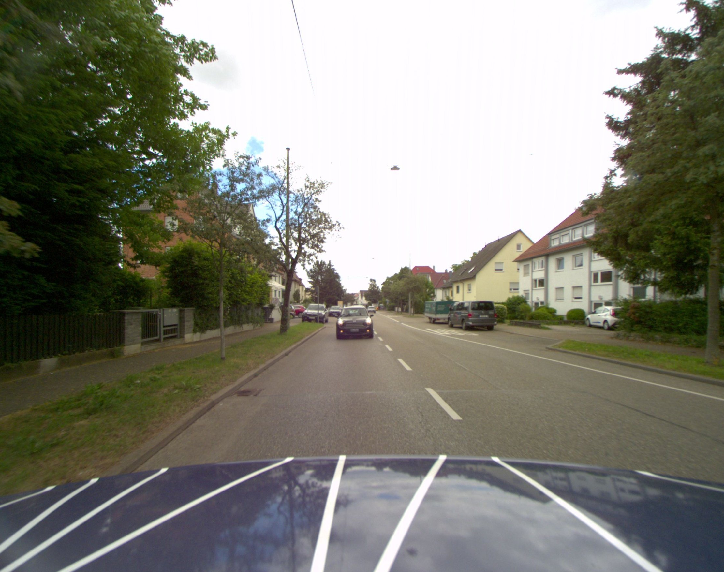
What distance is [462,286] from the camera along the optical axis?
47.9m

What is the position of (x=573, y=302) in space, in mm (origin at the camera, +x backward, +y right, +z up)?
(-26958, 18174, -1529)

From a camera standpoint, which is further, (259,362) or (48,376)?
(259,362)

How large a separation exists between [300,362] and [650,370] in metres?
9.05

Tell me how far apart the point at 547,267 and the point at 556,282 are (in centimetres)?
179

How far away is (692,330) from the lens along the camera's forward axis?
10634 mm

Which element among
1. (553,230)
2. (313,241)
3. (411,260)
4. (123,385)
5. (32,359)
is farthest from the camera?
(411,260)

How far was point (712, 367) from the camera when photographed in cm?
712

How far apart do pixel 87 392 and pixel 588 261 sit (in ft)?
103

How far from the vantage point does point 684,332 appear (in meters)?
10.9

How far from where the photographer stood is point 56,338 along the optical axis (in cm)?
584

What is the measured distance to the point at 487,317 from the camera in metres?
19.2

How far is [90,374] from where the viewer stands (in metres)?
5.97

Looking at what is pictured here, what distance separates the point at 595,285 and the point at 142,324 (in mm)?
29359

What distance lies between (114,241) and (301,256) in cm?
639

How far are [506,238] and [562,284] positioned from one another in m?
18.2

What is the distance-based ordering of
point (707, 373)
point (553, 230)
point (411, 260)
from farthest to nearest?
point (411, 260)
point (553, 230)
point (707, 373)

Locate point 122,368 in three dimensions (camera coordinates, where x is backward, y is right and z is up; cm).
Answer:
(-664, -578, -199)

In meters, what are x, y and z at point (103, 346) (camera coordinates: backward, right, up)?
(-6.88, -6.46, -1.51)

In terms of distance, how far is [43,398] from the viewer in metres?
4.45

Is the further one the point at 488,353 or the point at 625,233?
the point at 625,233

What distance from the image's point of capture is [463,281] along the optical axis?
47.4m

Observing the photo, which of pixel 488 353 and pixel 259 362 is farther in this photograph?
pixel 488 353
